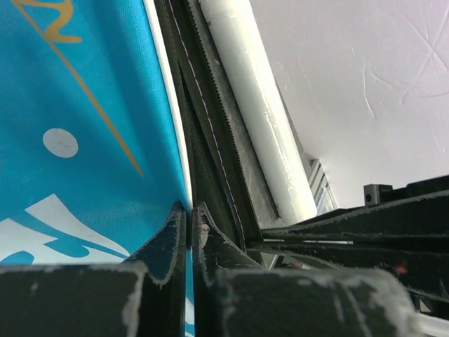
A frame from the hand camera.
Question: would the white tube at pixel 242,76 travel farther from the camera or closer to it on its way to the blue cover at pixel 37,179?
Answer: closer

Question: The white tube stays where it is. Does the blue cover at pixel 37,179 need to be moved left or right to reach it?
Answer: right

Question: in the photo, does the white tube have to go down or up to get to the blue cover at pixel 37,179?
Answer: down

